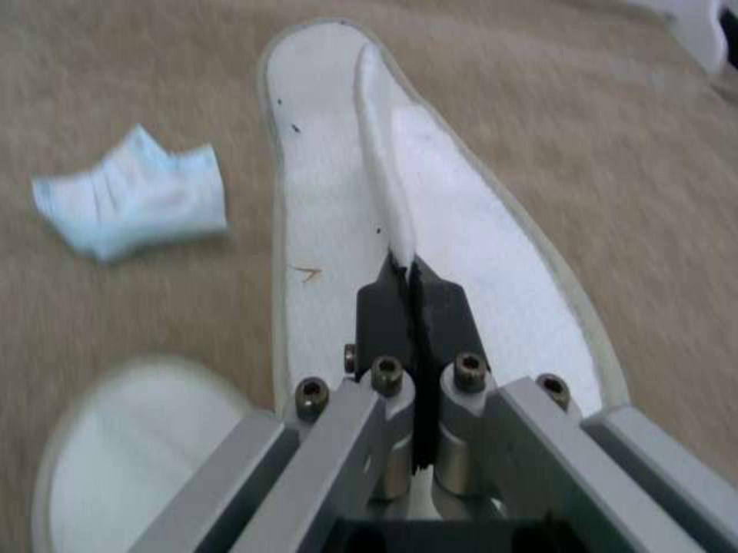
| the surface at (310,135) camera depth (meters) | 0.209 |
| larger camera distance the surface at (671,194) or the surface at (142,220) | surface at (671,194) |
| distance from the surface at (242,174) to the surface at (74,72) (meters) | 0.186 |
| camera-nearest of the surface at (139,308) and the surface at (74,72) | surface at (139,308) |
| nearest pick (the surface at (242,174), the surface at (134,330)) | surface at (134,330) |
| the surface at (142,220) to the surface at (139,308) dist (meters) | 0.054 |
